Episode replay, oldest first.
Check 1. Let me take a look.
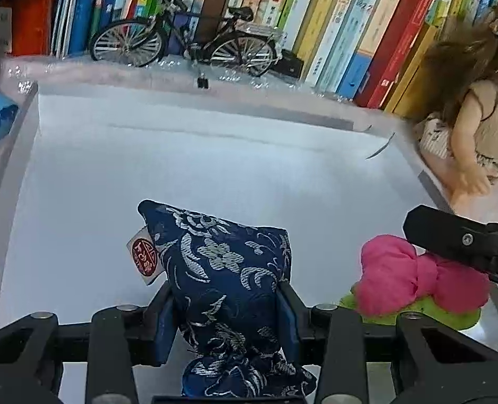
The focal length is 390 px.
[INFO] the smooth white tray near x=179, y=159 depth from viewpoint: 26 cm.
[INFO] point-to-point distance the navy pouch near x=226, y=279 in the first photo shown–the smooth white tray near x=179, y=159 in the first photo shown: 14 cm.
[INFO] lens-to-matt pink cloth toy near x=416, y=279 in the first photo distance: 16 cm.
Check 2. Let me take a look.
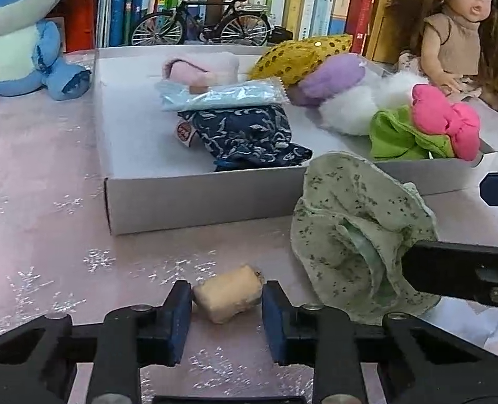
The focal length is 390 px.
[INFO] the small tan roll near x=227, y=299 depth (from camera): 16 cm.
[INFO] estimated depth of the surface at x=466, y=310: 19 cm.
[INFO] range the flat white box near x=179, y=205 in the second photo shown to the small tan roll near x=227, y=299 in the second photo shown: 6 cm.
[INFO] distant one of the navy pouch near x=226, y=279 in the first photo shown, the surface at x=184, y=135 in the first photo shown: The surface at x=184, y=135 in the first photo shown.
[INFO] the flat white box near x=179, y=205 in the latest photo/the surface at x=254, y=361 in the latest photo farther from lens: The flat white box near x=179, y=205 in the latest photo.
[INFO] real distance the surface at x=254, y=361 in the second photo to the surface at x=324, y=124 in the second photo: 23 cm.
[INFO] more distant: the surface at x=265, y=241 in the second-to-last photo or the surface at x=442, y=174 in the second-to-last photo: The surface at x=442, y=174 in the second-to-last photo.
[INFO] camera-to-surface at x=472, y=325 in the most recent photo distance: 18 cm.
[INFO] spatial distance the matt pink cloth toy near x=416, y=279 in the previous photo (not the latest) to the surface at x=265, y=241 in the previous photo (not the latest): 7 cm.
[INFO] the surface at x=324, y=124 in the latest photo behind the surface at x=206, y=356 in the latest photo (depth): 17 cm.
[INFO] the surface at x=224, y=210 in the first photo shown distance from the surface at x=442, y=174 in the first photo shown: 25 cm.
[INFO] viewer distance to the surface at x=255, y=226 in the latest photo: 22 cm.
